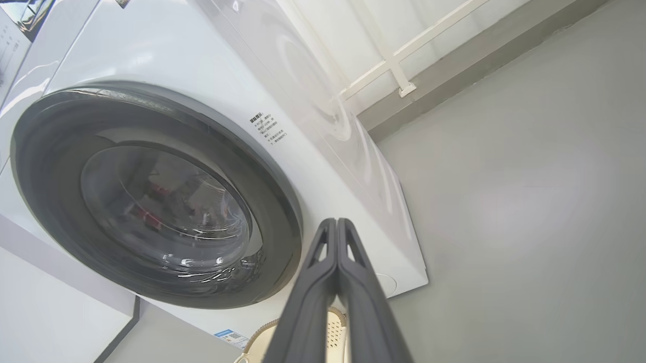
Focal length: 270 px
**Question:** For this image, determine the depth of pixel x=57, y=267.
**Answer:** Approximately 137.9 cm.

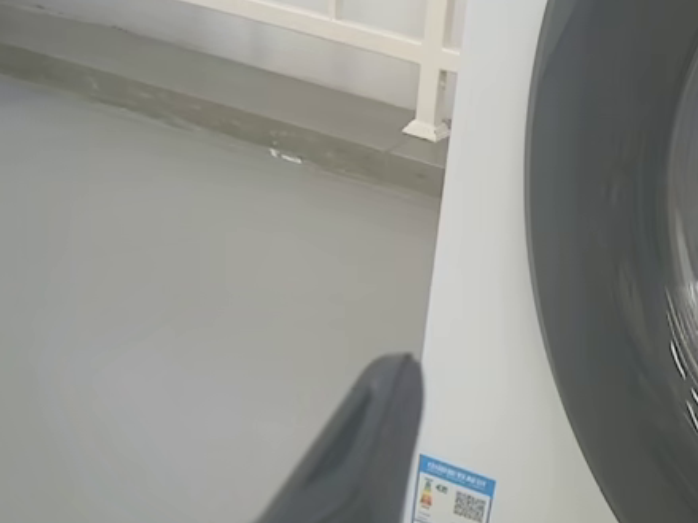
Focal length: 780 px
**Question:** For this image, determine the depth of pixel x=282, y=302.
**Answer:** Approximately 100.2 cm.

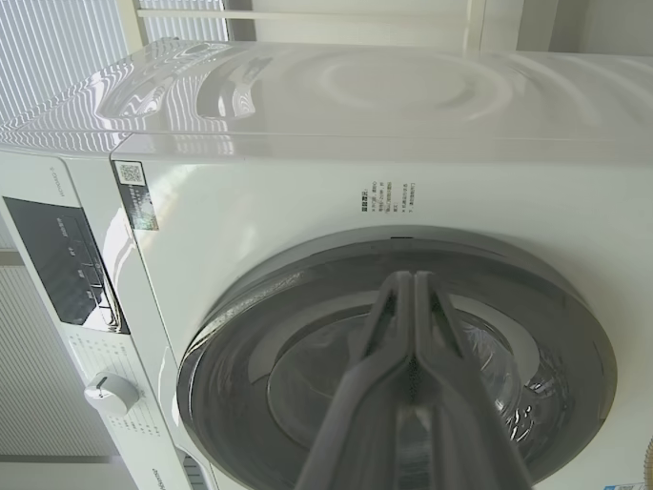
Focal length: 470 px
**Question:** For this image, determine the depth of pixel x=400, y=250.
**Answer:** Approximately 38.3 cm.

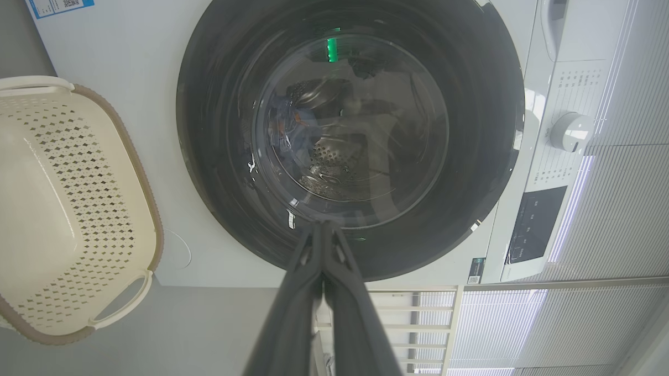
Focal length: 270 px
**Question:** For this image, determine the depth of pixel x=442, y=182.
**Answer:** Approximately 39.8 cm.

